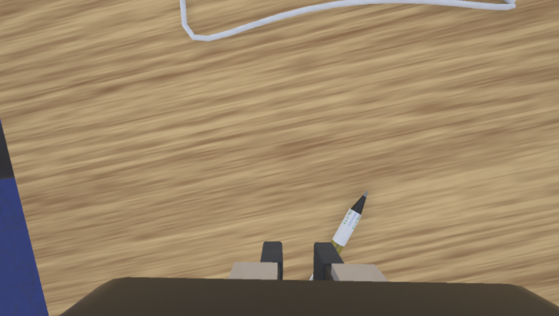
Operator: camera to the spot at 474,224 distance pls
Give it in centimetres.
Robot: Approx. 24.1 centimetres
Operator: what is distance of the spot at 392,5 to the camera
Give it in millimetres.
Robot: Approx. 237 millimetres
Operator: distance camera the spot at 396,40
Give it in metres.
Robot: Approx. 0.238 metres
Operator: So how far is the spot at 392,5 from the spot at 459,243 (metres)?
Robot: Approx. 0.189 metres
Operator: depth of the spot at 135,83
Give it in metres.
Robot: Approx. 0.247 metres
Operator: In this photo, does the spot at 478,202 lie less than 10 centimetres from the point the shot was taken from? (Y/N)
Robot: N
